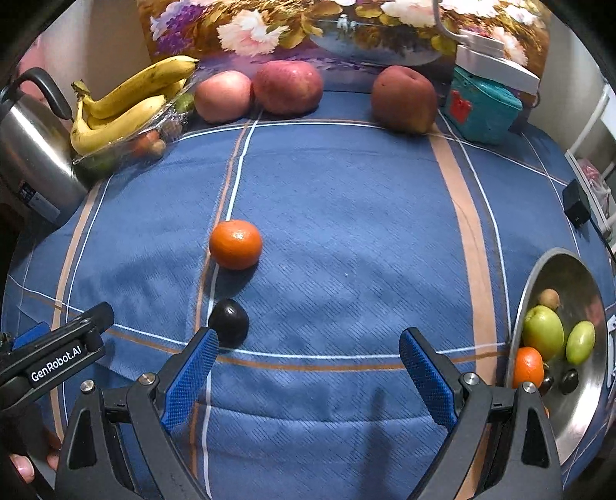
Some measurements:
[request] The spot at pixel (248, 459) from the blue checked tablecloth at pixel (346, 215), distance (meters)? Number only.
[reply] 0.195
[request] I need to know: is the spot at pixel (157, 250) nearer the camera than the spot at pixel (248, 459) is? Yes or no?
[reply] no
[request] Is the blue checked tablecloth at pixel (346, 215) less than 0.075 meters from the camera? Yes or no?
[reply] no
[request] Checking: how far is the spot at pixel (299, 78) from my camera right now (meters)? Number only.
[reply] 0.188
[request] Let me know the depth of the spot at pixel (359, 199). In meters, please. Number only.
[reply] 0.181
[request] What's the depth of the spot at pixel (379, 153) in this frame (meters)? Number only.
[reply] 0.199
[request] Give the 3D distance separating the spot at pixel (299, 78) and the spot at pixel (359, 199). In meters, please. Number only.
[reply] 0.149
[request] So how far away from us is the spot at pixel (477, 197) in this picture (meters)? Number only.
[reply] 0.177
